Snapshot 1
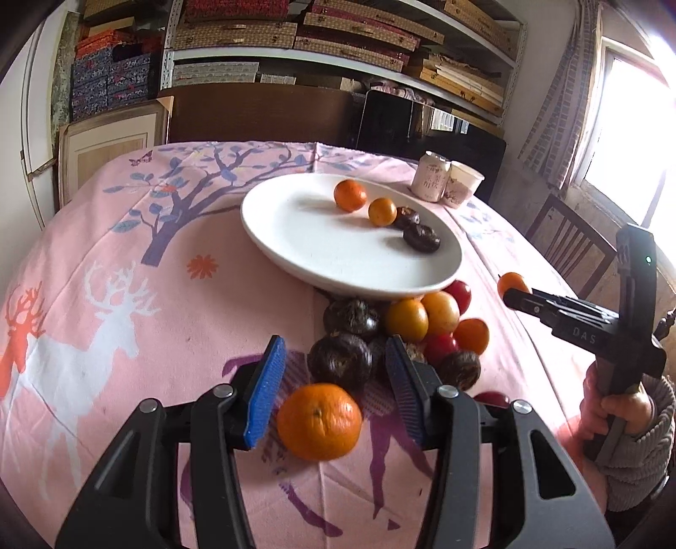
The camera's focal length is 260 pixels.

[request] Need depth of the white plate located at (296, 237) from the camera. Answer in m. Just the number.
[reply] 0.277
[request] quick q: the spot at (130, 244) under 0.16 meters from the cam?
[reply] Nope
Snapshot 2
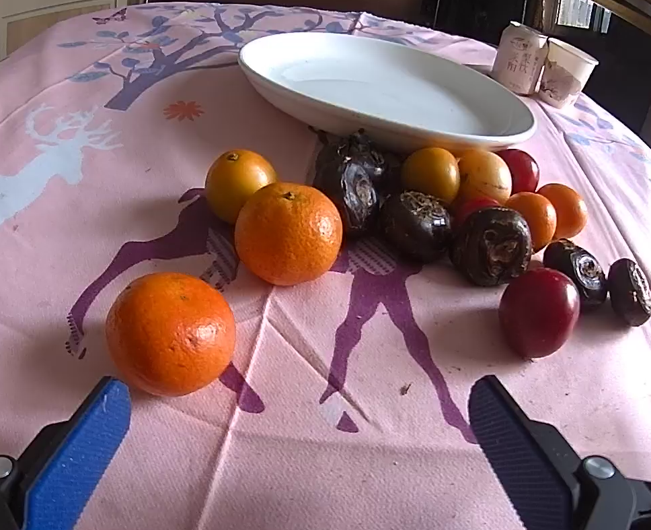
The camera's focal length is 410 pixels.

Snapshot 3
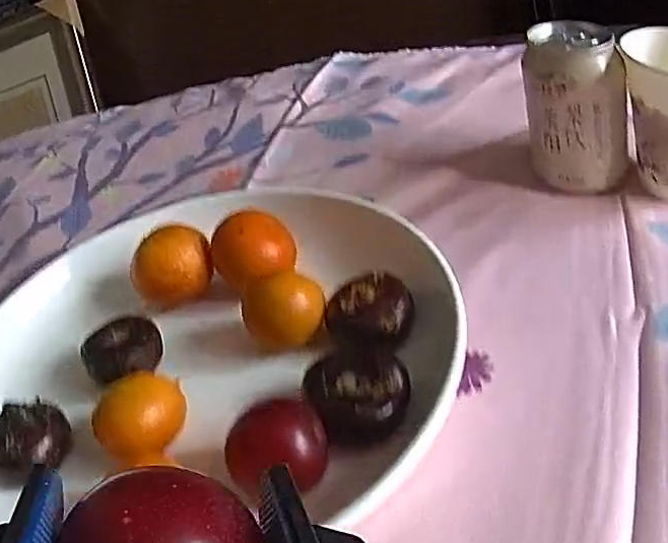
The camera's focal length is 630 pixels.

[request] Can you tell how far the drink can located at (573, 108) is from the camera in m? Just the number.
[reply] 0.329
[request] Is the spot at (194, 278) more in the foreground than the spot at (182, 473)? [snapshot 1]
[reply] Nope
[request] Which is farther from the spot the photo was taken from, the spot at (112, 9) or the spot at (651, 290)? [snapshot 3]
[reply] spot at (112, 9)
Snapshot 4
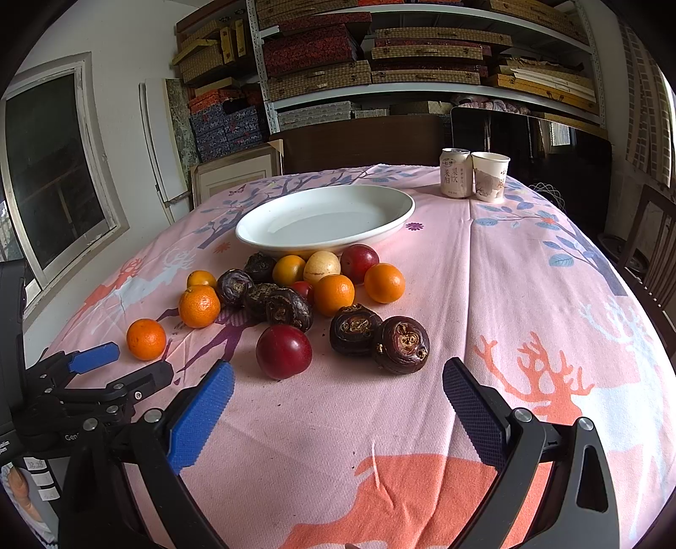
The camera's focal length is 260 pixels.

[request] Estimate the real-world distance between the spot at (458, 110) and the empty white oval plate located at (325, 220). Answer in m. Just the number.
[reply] 0.980
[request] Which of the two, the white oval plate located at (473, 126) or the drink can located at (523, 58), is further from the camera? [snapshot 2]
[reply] drink can
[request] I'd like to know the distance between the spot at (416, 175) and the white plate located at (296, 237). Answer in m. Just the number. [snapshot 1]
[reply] 0.315
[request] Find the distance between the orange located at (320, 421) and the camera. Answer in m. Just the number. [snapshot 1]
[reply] 0.116
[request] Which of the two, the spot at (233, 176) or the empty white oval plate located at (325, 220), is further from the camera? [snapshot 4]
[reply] spot at (233, 176)
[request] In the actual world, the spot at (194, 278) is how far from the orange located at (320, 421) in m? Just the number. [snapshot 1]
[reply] 0.170
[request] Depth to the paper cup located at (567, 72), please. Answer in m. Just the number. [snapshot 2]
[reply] 0.426
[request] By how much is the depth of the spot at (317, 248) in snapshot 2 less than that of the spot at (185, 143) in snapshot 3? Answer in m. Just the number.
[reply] 0.350
